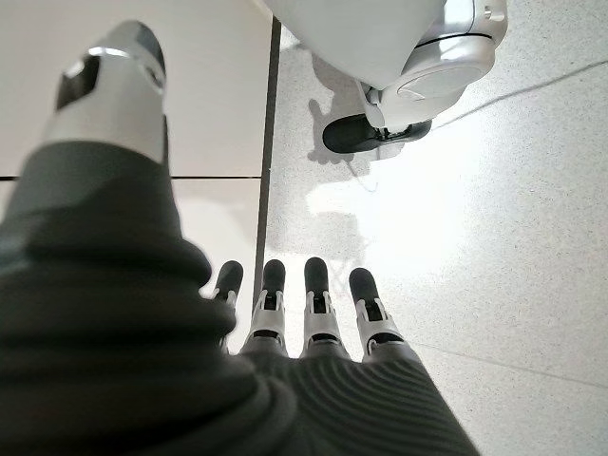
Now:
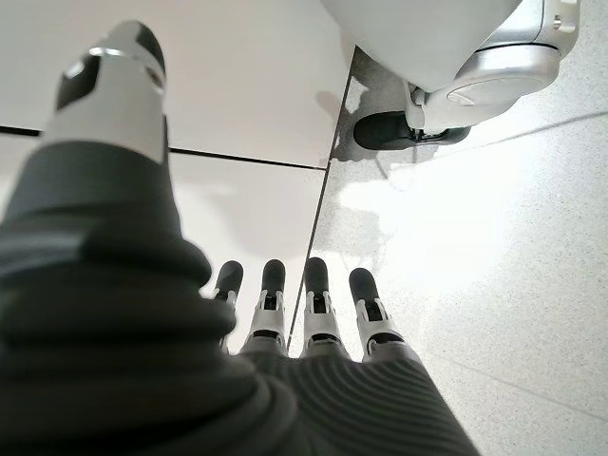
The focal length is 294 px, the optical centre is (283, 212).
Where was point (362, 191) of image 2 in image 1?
[336, 195]
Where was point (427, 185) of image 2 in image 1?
[396, 182]
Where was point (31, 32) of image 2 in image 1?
out of view
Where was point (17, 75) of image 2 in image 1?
out of view
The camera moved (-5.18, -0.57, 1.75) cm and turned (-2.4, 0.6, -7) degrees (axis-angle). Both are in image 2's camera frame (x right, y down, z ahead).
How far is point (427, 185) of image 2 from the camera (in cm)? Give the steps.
Match in image 1: (396, 182)
Lens distortion: small
With the camera's turn undone = (396, 182) rotated by (2.4, -0.6, 7) degrees = (397, 184)
Parallax in x = 397 − 427 = -30 px
Pixels from centre = 397 − 283 = 114 px
Depth = (focal length × move right − pixels from centre × move ahead) / parallax = (294 × (-5.18) − 114 × 1.75) / (-30) = (-1522.92 − 199.5) / (-30) = -1722.42 / (-30) = 57.4 cm
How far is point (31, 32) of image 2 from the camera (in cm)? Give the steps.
Match in image 1: out of view, so can't triangulate
Depth ≈ 13.0 cm
